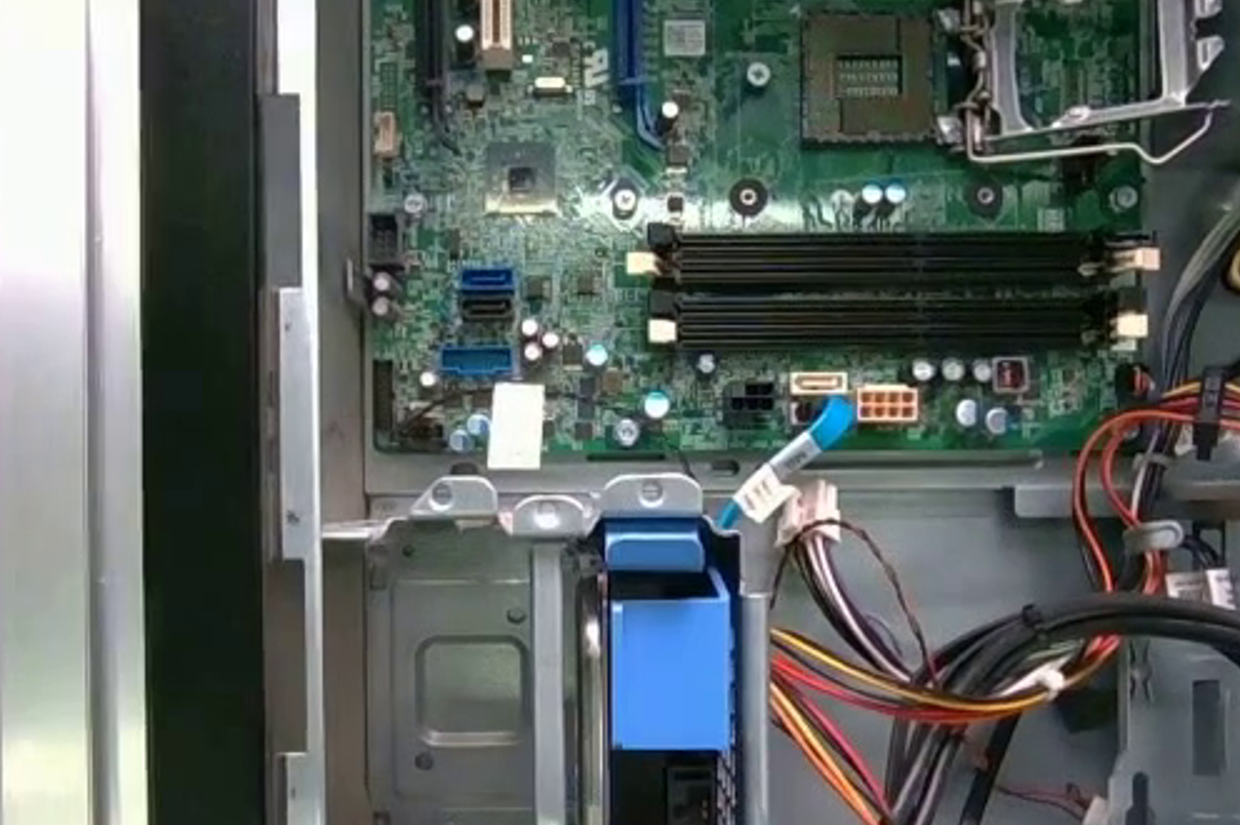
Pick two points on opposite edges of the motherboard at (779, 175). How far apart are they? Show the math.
Real size ≈ 24.6 cm
Edges: (371, 175), (1141, 175)
Size in pixels = 1141 − 371 = 770 px
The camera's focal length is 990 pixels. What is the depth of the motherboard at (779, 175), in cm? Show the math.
Distance = focal length × real size / size in pixels = 990 × 24.6 / 770 = 31.6 cm
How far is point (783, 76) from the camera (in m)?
0.32
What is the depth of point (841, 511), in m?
0.33
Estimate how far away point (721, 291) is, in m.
0.31
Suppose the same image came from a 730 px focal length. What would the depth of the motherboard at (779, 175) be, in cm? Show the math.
Distance = focal length × real size / size in pixels = 730 × 24.6 / 770 = 23.3 cm
